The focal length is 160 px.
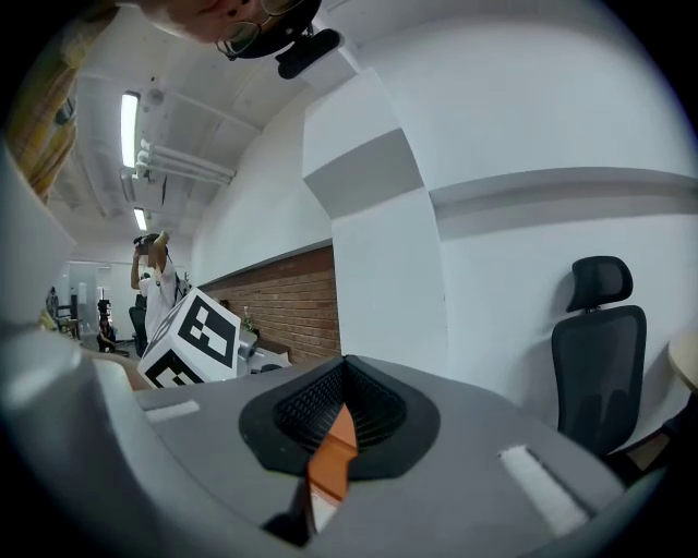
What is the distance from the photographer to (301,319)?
3.574ft

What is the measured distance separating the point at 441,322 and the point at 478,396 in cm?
47.2

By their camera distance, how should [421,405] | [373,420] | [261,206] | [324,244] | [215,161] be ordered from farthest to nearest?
[215,161], [261,206], [324,244], [373,420], [421,405]

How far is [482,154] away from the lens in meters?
0.378

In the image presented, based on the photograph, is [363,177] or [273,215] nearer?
[363,177]

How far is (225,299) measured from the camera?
2.035 meters

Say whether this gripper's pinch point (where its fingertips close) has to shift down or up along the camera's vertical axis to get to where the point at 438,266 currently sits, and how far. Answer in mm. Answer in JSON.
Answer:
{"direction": "up", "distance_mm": 84}

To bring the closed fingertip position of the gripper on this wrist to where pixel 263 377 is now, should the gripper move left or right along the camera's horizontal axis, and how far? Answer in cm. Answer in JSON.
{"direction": "left", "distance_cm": 3.5}

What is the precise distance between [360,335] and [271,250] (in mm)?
840

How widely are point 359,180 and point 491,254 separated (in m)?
0.558

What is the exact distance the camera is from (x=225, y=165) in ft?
5.935

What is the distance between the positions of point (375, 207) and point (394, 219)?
9.1 centimetres

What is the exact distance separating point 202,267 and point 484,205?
392.7 cm

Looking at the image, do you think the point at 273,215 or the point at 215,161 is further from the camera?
the point at 215,161

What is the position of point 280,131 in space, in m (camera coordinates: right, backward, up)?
(-0.623, -1.151, 1.335)

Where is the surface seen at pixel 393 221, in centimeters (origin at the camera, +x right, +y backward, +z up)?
(15.3, -54.1, 19.0)

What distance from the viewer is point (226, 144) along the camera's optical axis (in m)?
1.489

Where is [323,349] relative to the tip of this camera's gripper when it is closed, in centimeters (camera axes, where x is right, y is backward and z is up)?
(-15.4, -87.7, -40.7)

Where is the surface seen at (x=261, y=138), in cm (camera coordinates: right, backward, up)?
(-97.6, -138.4, 153.8)

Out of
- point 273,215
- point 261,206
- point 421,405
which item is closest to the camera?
point 421,405

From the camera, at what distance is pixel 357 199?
59.1 centimetres

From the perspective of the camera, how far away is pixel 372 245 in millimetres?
586

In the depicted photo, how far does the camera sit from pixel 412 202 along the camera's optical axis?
19.75 inches

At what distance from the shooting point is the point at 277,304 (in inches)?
49.17

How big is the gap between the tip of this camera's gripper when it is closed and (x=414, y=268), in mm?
457

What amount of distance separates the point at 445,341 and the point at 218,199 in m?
3.262

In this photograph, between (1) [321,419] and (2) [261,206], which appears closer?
(1) [321,419]
